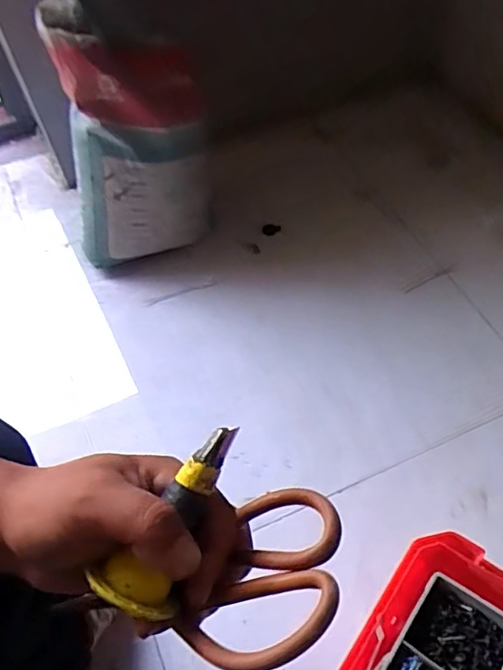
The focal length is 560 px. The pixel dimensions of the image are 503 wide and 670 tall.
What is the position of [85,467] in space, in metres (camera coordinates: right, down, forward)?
(-0.086, 0.070, 0.297)

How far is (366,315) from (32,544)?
0.92m

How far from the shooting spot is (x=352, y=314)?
112.8 cm

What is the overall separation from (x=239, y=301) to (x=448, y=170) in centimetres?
57.3

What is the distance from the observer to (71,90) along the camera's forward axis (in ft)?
3.12

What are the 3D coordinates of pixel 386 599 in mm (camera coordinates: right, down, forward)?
(166, 324, 645)

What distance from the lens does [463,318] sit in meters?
1.09

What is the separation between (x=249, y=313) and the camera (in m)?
1.14

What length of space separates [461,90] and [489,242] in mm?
526

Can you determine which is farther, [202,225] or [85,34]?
[202,225]

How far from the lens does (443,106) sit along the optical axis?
1404mm

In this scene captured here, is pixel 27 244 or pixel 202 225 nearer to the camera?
pixel 202 225

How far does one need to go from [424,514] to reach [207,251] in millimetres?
692

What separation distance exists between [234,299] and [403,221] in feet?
1.39

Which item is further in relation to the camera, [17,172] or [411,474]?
[17,172]

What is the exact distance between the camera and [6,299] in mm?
1393

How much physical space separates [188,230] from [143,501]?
94.6 centimetres

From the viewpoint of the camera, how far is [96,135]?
988 mm

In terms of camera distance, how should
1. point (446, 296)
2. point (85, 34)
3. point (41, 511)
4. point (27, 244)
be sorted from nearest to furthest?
point (41, 511), point (85, 34), point (446, 296), point (27, 244)

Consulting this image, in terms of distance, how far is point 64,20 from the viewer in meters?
0.88

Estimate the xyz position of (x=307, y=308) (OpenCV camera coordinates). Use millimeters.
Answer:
(118, -51, 1151)

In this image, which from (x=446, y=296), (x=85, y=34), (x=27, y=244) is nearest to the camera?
(x=85, y=34)

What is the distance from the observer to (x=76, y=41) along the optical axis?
0.87 m
